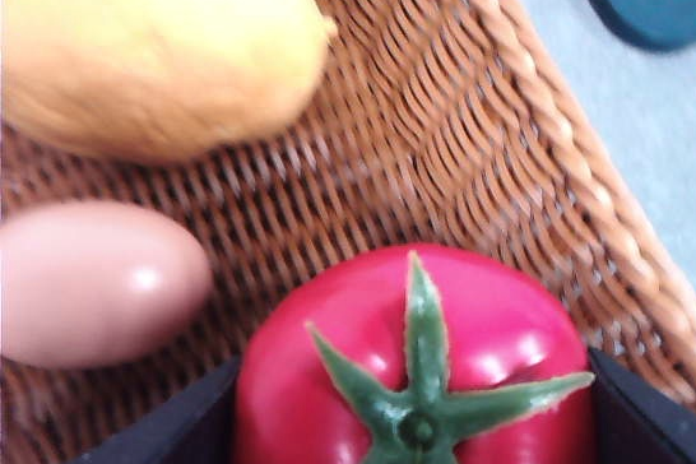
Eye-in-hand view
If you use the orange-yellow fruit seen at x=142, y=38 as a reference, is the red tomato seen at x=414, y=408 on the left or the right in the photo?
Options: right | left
right
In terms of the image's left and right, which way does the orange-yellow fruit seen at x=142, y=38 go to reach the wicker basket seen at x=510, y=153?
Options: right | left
right
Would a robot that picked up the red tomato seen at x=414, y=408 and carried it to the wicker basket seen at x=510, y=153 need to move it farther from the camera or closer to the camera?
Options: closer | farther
farther
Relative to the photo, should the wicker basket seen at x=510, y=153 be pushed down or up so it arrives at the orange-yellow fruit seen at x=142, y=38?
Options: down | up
up
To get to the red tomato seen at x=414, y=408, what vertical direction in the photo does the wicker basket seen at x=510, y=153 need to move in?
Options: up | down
down
